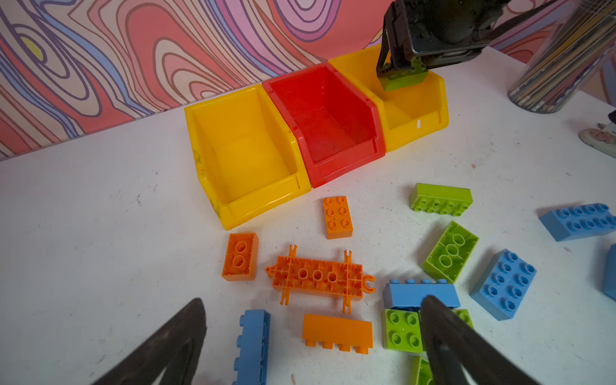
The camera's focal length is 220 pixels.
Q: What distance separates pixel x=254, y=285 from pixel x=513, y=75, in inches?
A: Somewhere around 25 inches.
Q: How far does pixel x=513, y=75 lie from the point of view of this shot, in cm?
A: 45 centimetres.
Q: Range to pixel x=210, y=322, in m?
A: About 0.24 metres.
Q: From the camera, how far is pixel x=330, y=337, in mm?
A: Depth: 196 millimetres.
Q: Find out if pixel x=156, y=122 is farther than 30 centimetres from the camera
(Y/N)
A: Y.
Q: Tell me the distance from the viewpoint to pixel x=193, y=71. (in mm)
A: I'd estimate 460 millimetres.
